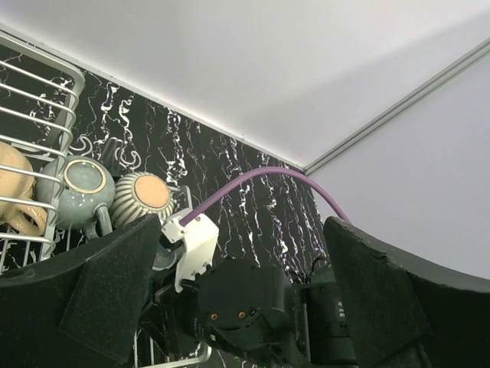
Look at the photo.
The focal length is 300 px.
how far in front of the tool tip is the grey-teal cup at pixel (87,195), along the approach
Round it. 0.16 m.
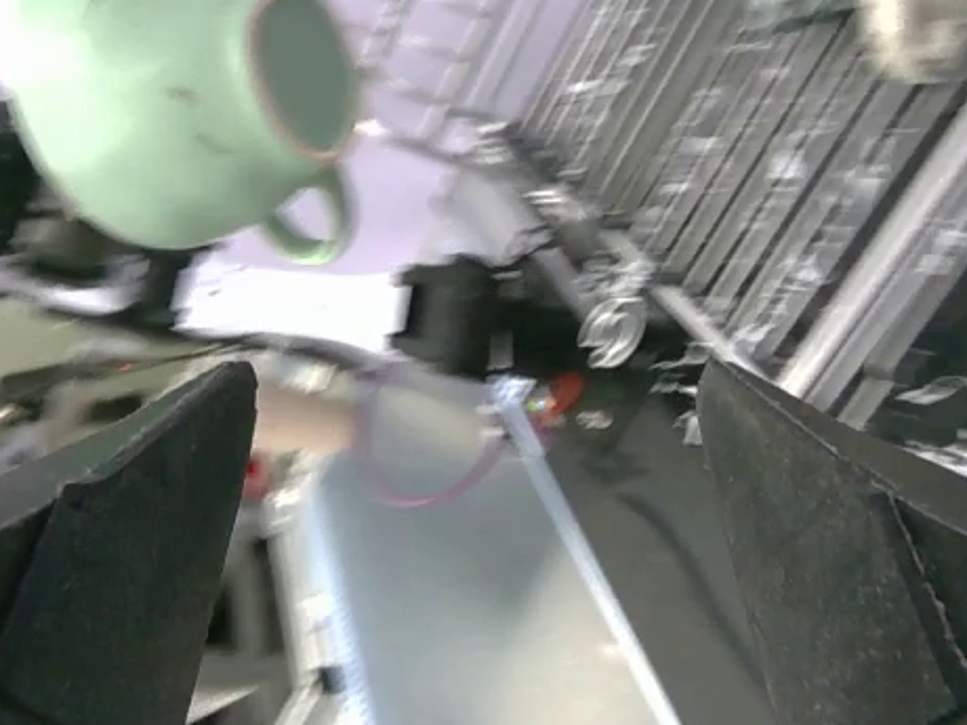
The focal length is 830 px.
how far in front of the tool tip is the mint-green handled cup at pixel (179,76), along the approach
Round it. 0.08 m.
